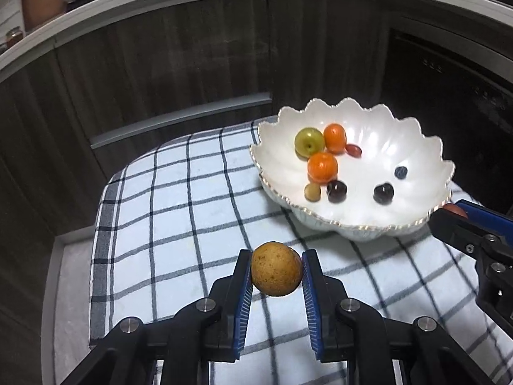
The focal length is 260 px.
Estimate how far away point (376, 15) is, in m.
0.636
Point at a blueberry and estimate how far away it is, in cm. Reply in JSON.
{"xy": [382, 195], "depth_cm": 31.7}
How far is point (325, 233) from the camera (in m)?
0.308
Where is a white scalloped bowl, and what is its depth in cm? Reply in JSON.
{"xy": [392, 143], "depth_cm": 39.6}
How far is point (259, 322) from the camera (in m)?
0.230
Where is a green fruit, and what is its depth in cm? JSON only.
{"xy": [309, 141], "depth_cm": 37.4}
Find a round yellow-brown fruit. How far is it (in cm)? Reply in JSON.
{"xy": [276, 270], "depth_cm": 10.3}
